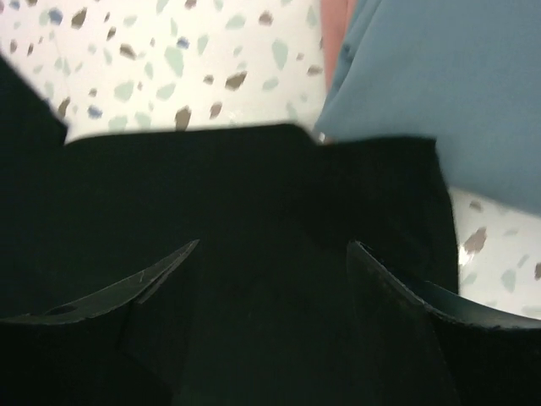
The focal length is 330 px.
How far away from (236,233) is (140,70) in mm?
165

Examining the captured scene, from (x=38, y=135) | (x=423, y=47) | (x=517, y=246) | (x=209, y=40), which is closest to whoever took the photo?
(x=423, y=47)

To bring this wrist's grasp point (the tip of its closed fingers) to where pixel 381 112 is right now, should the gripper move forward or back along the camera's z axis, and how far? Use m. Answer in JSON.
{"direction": "forward", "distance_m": 0.031}

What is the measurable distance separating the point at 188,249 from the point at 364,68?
0.430 feet

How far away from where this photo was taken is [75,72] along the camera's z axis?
304 mm

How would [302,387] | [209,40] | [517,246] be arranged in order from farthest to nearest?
[302,387]
[209,40]
[517,246]

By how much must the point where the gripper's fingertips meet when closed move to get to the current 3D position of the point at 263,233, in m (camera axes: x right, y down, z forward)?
(-0.011, 0.003, 0.136)

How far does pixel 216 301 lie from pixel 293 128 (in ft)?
0.56

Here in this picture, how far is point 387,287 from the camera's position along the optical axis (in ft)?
0.32

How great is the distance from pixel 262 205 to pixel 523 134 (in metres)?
0.18

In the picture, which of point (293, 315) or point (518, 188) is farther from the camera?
point (293, 315)

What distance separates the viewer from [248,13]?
10.21 inches

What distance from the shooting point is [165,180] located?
11.83 inches

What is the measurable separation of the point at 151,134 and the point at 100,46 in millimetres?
91

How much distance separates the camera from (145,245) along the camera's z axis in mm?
316

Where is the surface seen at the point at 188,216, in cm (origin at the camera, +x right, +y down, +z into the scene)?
(-8.0, 0.8, 30.0)

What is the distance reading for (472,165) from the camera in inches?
7.05

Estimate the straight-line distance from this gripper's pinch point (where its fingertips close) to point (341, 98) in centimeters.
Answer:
9.3

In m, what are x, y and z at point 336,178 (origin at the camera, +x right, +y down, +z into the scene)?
(0.045, -0.023, 0.254)

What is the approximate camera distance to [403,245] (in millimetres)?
248

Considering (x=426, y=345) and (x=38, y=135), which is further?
(x=38, y=135)

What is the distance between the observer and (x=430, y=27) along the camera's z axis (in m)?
0.17

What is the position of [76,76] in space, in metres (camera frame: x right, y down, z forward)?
(-0.186, -0.122, 0.304)

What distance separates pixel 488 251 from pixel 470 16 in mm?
167

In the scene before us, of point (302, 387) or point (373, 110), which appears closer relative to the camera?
point (373, 110)

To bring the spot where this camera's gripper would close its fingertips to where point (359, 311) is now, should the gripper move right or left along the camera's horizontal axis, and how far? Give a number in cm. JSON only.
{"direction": "right", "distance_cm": 3.3}

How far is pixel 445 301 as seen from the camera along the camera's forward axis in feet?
0.27
